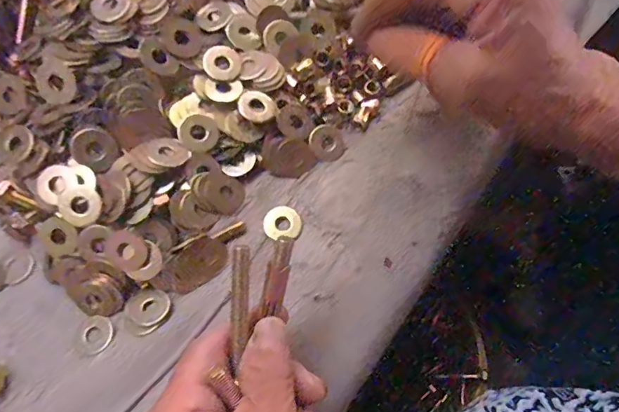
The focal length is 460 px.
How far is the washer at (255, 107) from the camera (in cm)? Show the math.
Edge pixels: (237, 107), (277, 107)
True size ≈ 2.3 cm
Apparent size = 277 - 237 = 40 px
Depth = focal length * true size / apparent size = 460 * 2.3 / 40 = 26.4 cm
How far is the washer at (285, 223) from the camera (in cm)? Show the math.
Edge pixels: (262, 223), (302, 223)
True size ≈ 2.3 cm
Apparent size = 302 - 262 = 40 px
Depth = focal length * true size / apparent size = 460 * 2.3 / 40 = 26.4 cm
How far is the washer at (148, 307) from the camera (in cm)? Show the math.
Edge pixels: (125, 307), (171, 307)
True size ≈ 2.5 cm
Apparent size = 171 - 125 = 46 px
Depth = focal length * true size / apparent size = 460 * 2.5 / 46 = 25.0 cm
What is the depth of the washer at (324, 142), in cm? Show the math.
Edge pixels: (326, 123), (326, 161)
True size ≈ 2.3 cm
Apparent size = 161 - 123 = 38 px
Depth = focal length * true size / apparent size = 460 * 2.3 / 38 = 27.8 cm
